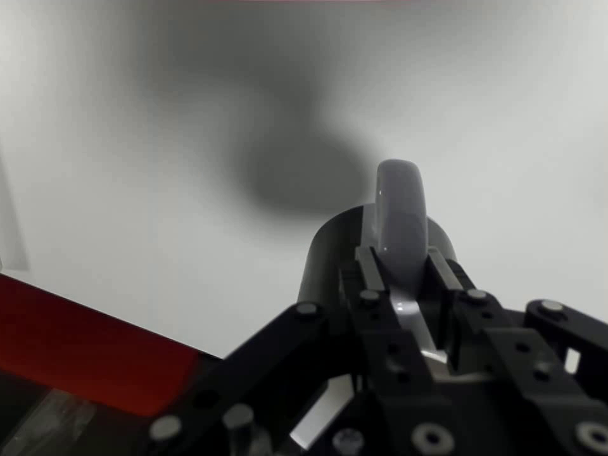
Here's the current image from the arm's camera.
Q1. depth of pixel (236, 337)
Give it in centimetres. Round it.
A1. 53

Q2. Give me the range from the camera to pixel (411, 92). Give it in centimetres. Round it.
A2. 30

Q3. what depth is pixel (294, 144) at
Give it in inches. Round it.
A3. 14

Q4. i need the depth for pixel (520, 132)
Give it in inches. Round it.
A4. 12

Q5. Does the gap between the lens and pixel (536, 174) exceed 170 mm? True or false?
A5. true

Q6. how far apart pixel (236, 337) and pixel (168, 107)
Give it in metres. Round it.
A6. 0.29

